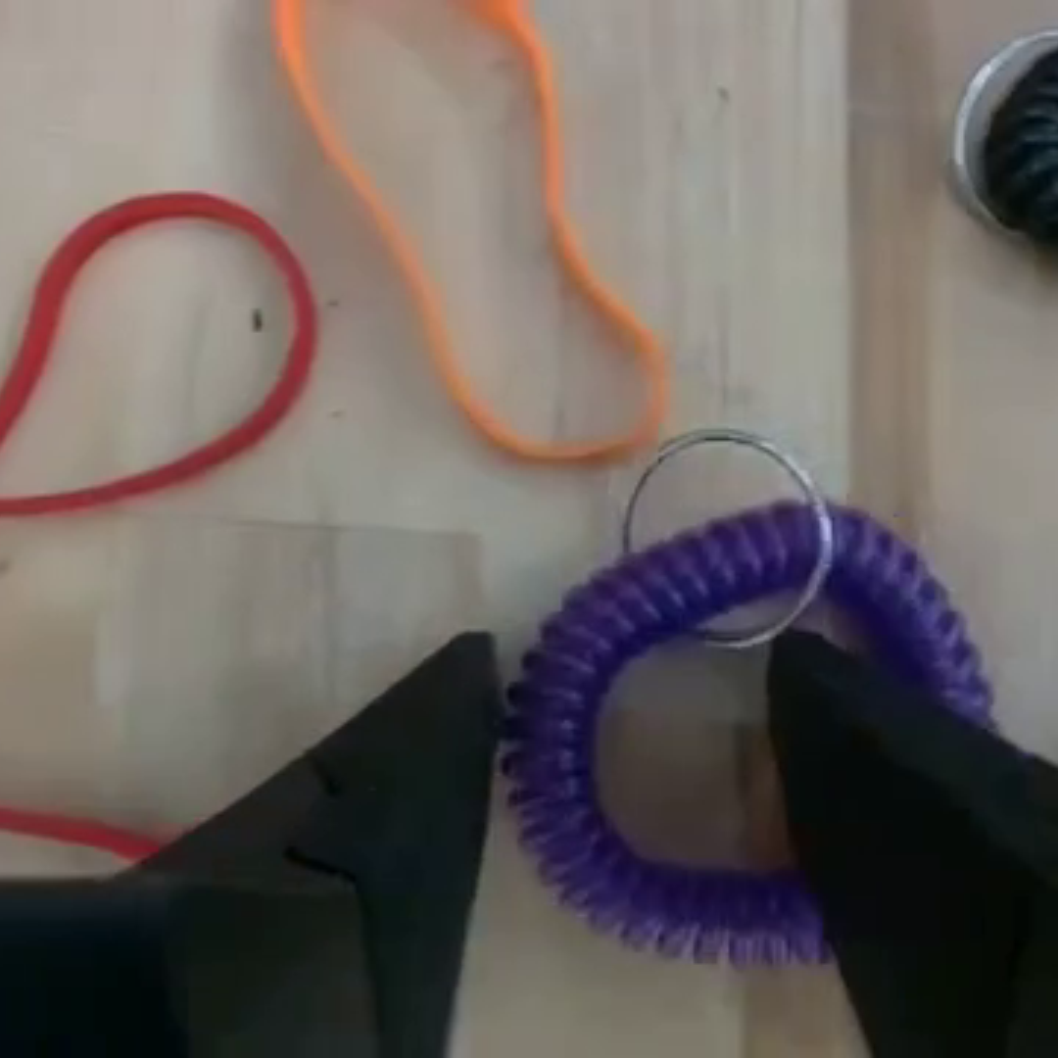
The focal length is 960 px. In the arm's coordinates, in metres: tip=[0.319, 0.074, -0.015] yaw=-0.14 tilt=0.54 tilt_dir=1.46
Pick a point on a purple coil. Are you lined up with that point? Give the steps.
Purple coil: at (703, 912)
Spot straight below the gripper: (651, 688)
Gap right in the image ≈ 0.004 m
Gap up in the image ≈ -0.023 m
Image right, in the arm's axes = (cos(yaw), sin(yaw)) = (cos(-0.14), sin(-0.14)) = (0.990, -0.140)
Image up, in the arm's axes = (-sin(yaw), cos(yaw)) = (0.140, 0.990)
Move = gap right × image right + gap up × image up = 0.004 × (0.990, -0.140) + (-0.023) × (0.140, 0.990) = (0.001, -0.023) m
Goal = tip + move = (0.319, 0.074) + (0.001, -0.023) = (0.320, 0.051) m
Length of the move = √(0.001² + (-0.023)²) = 0.023 m
Lined up (within 0.02 m)? 0.023 ≥ 0.02, so no
